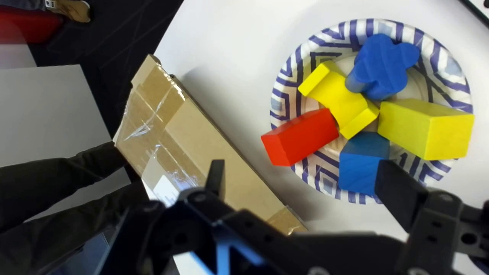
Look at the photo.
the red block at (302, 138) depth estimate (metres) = 0.23
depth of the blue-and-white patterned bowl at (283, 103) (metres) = 0.25
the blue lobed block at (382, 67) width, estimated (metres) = 0.04
